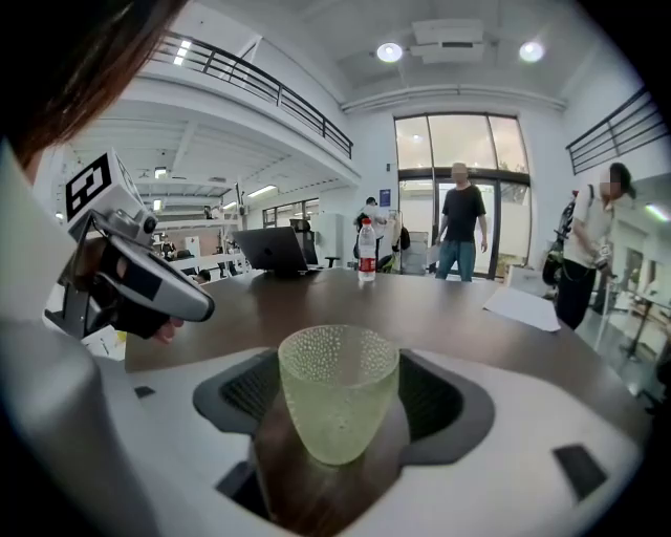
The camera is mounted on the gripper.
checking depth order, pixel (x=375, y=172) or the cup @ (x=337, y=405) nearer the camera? The cup @ (x=337, y=405).
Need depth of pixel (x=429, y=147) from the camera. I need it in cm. 295.9 cm.
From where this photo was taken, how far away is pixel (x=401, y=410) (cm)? 12.6 cm.
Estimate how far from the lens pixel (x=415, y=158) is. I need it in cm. 319.4 cm.
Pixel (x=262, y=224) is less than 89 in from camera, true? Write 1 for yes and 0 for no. 0
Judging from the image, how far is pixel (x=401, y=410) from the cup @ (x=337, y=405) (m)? 0.111 m.
